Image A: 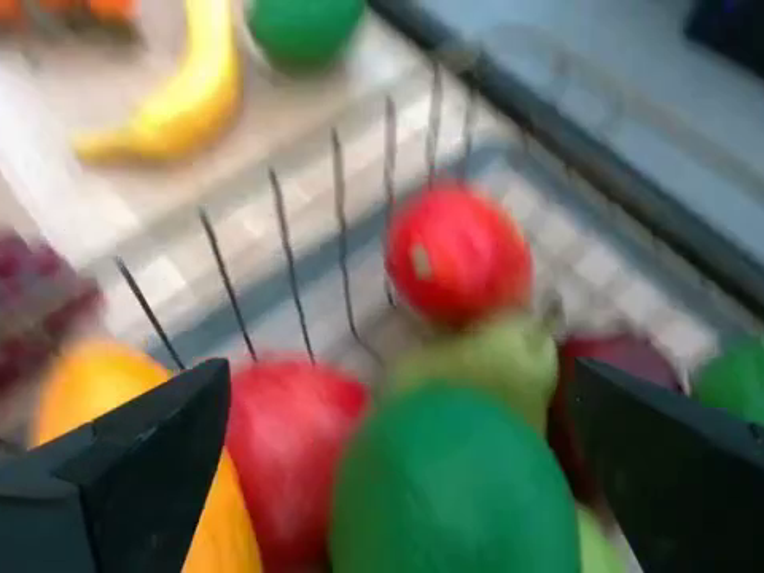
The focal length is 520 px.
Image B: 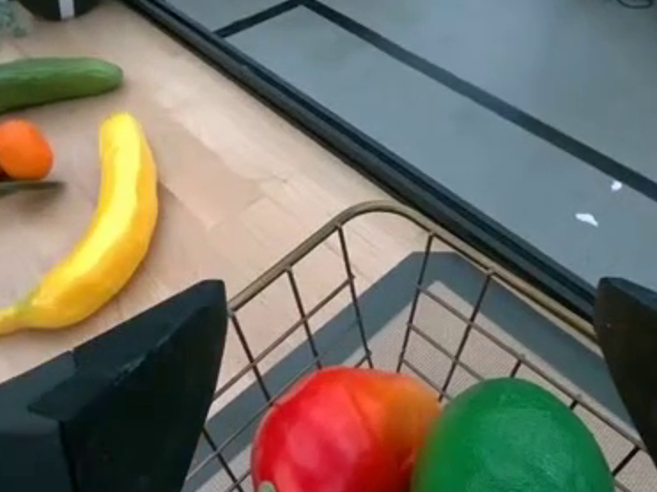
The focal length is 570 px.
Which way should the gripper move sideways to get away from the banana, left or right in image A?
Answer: right
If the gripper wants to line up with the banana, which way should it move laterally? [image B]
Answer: left
